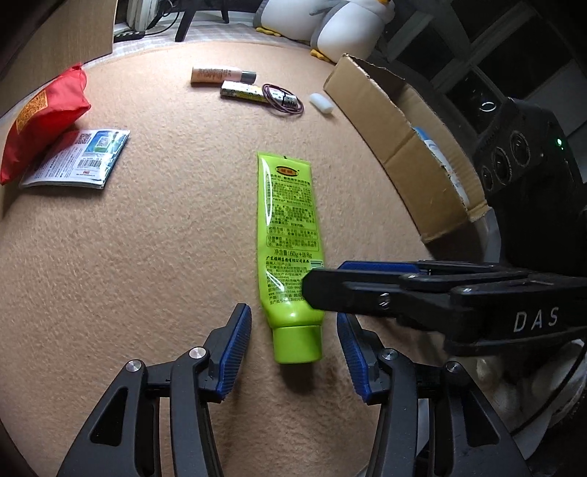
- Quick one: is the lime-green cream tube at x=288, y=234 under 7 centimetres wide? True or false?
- true
